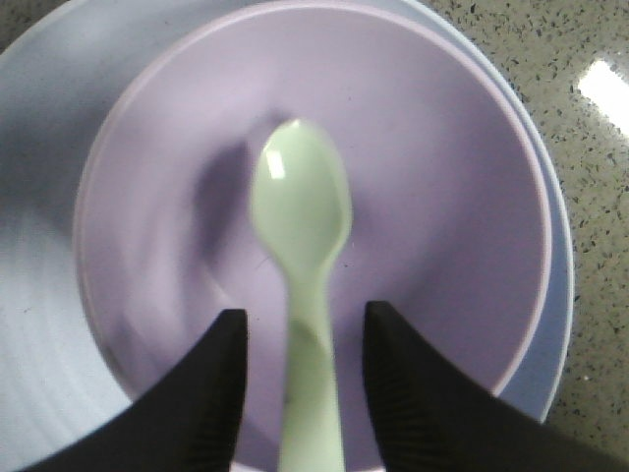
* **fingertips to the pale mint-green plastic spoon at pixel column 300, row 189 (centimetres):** 6.4
